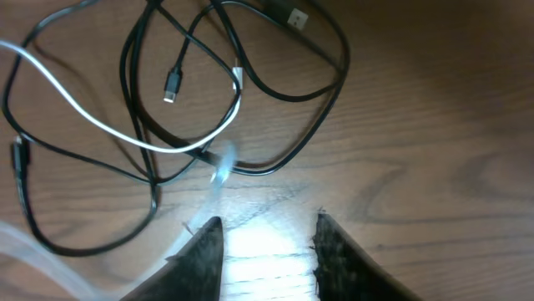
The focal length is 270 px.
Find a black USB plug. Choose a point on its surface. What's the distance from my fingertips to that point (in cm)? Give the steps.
Where the fingertips would meet: at (264, 249), depth ≈ 9.5 cm
Black USB plug: at (173, 82), depth ≈ 21.8 cm
Forward = object depth − fingertip depth = 21.8 − 9.5 = 12.3 cm
Right of the fingertips ≈ -7.3 cm
Down from the fingertips ≈ -8.9 cm
Straight-line distance = √(forward² + right² + down²) = √(12.3² + (-7.3)² + (-8.9)²) = 16.8 cm
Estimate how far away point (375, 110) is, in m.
0.22
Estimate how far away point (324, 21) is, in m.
0.21
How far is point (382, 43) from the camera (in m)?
0.22
